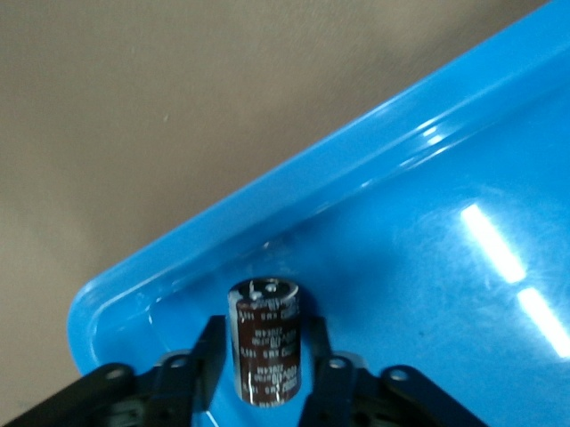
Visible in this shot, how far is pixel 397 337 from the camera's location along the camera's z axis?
14.9 cm

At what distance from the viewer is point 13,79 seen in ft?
0.55

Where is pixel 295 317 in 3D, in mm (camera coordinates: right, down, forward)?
(3, 40, 137)

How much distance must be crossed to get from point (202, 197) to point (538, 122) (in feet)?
0.44

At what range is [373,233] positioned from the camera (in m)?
0.14

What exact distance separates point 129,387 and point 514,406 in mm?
152

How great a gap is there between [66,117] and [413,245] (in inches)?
6.70

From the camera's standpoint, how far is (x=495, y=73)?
9.4cm

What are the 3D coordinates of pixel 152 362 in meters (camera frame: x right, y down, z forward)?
(-0.067, 0.072, 0.171)

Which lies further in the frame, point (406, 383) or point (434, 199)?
point (434, 199)

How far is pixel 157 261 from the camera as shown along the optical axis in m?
0.13

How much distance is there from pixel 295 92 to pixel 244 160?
3.5 cm

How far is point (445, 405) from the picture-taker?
0.10m

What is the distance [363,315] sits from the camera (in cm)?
15.0

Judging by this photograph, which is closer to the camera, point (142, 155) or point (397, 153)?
point (397, 153)

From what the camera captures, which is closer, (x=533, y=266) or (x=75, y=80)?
(x=533, y=266)

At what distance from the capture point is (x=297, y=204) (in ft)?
0.38

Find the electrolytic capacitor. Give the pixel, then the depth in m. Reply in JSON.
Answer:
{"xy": [264, 341], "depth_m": 0.131}
